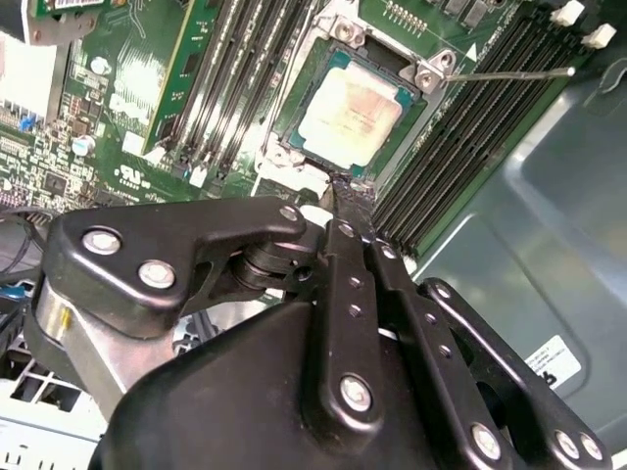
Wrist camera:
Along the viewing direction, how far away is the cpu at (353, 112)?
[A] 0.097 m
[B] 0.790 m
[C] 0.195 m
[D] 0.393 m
[C]
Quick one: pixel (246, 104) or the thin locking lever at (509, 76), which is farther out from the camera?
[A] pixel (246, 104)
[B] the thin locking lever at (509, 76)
[A]
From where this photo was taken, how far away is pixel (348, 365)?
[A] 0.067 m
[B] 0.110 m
[A]
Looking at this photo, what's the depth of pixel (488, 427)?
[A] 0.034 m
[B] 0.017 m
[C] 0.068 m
[C]
